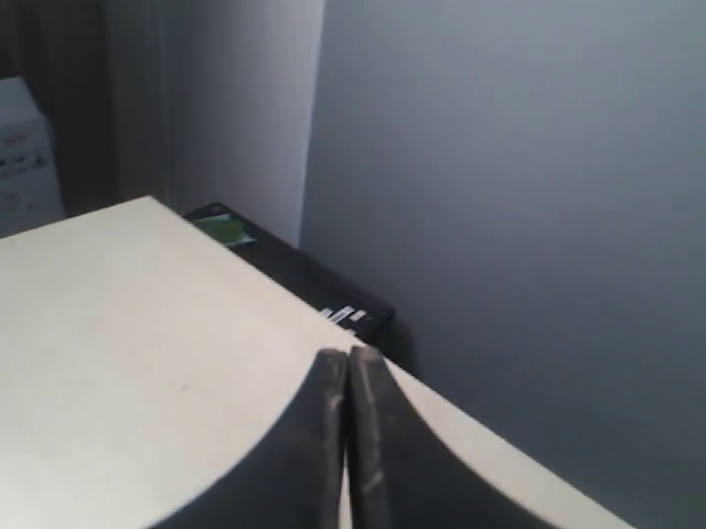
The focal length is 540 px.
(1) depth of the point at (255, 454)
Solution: That's 7.6 cm.
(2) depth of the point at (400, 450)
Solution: That's 7.7 cm.
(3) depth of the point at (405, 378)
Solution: That's 64.5 cm.
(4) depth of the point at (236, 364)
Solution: That's 63.1 cm.
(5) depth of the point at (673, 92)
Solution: That's 61.8 cm.
